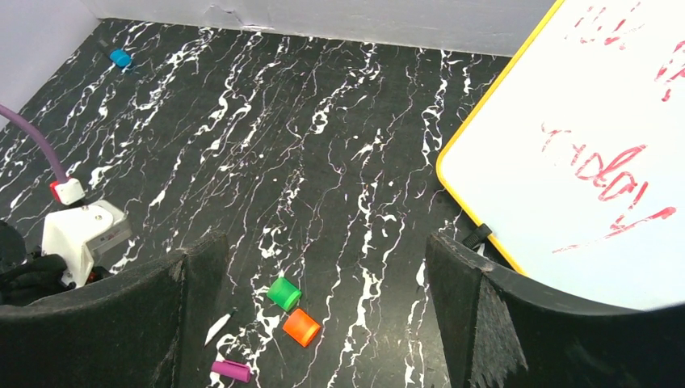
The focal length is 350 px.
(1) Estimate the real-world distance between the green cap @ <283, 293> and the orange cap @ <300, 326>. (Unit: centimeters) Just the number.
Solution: 4.2
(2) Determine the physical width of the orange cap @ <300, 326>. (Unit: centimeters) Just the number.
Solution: 3.3
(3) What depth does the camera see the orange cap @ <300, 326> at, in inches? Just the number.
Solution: 14.3
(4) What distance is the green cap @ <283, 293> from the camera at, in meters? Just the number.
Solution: 0.383
